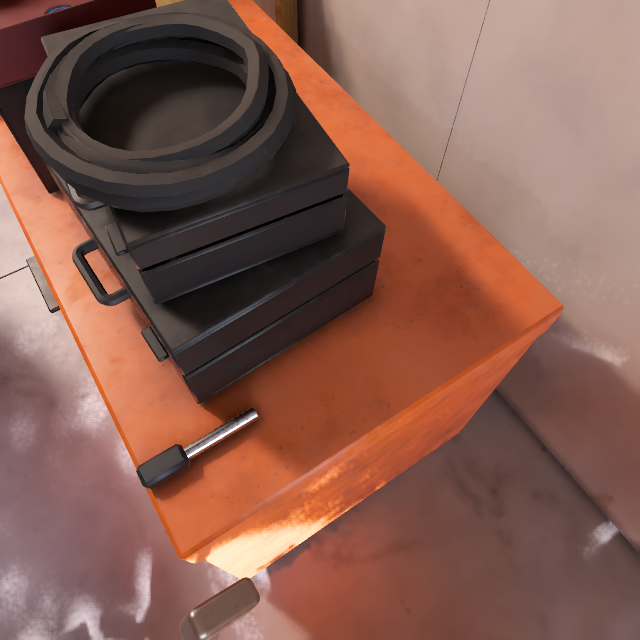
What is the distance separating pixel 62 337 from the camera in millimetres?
1497

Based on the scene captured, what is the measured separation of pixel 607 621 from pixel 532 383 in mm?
547

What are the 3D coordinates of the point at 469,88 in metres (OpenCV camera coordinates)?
(0.285, -0.441, 0.993)

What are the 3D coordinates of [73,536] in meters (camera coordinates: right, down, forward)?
(-0.586, 0.514, 1.237)

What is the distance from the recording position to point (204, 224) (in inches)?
20.12

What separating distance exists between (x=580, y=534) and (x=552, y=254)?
2.342ft

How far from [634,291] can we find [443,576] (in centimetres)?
76.1

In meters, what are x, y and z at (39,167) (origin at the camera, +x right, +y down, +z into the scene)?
(-0.443, -0.241, 0.823)

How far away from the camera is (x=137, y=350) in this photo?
2.395 ft

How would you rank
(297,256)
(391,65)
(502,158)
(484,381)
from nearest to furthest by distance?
1. (297,256)
2. (484,381)
3. (502,158)
4. (391,65)

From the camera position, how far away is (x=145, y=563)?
121.1 cm

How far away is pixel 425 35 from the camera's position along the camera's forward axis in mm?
1025

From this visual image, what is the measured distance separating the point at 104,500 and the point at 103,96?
1021 millimetres

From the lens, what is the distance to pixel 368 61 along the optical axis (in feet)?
4.01

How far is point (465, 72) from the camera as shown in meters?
0.98

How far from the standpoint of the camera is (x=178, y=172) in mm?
473

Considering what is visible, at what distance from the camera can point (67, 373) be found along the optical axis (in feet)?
4.73

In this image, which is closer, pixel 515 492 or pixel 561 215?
pixel 561 215

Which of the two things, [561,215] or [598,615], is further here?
[598,615]

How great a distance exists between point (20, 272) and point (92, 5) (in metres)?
1.15

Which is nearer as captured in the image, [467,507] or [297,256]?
[297,256]

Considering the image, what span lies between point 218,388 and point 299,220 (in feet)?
0.84

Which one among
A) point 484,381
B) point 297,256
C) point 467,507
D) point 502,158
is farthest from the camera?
point 467,507
